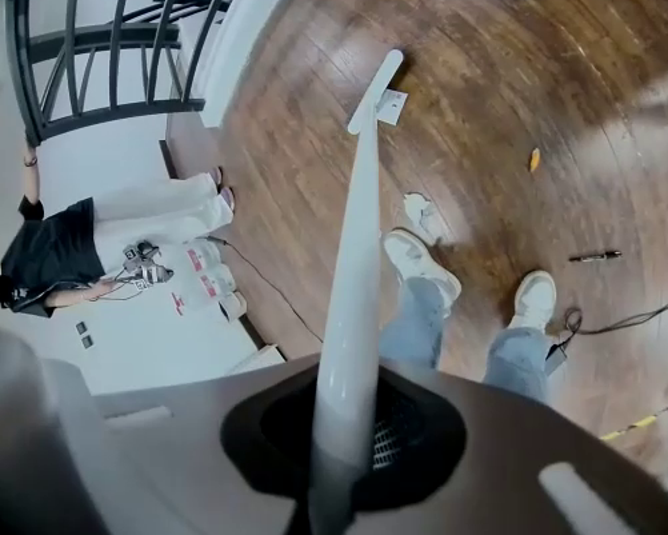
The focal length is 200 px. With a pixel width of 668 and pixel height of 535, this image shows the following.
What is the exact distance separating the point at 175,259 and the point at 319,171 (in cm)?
160.7

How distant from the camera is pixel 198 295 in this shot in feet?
5.035

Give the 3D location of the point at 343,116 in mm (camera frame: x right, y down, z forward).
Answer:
(20, -447, 506)

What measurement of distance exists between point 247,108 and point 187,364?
6.263ft

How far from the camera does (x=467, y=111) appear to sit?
314 millimetres

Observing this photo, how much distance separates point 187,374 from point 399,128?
2150 millimetres

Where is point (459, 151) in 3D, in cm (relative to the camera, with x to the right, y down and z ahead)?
(28.6, -26.7, 36.8)

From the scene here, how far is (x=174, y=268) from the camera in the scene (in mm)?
1503

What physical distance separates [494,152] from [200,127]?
5.564 ft

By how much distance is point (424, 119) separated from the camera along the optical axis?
38.1 centimetres

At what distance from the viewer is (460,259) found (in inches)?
18.82

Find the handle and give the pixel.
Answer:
(354, 264)

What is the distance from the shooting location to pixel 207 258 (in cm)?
163.9

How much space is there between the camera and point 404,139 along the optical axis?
1.424 ft

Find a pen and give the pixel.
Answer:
(595, 256)

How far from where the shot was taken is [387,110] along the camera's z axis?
0.420 m

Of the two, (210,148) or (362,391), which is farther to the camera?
(210,148)

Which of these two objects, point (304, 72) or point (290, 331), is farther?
point (290, 331)

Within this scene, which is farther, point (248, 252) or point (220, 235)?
point (220, 235)
